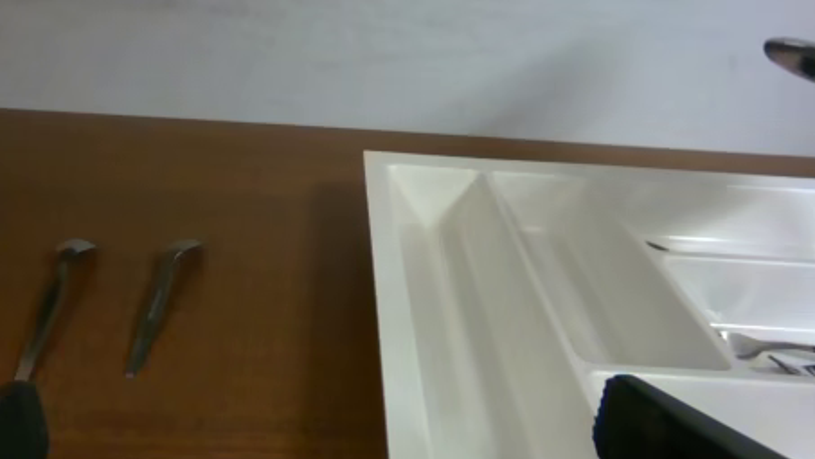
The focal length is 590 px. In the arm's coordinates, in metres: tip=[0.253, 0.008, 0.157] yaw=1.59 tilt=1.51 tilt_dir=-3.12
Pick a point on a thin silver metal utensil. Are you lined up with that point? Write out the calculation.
Thin silver metal utensil: pixel (74, 247)
Going straight down, the gripper lands: below the picture
Gap right in the picture ≈ -0.167 m
Gap up in the picture ≈ 0.272 m
Picture right, in the arm's axes = (cos(yaw), sin(yaw)) = (cos(1.59), sin(1.59)) = (-0.019, 1.000)
Picture up, in the arm's axes = (-sin(yaw), cos(yaw)) = (-1.000, -0.019)
Move = gap right × picture right + gap up × picture up = -0.167 × (-0.019, 1.000) + 0.272 × (-1.000, -0.019) = (-0.269, -0.172) m
New position = tip + move = (0.253, 0.008) + (-0.269, -0.172) = (-0.016, -0.164) m
Length of the move = √((-0.269)² + (-0.172)²) = 0.319 m
Lined up (within 0.02 m)? 0.319 ≥ 0.02, so no
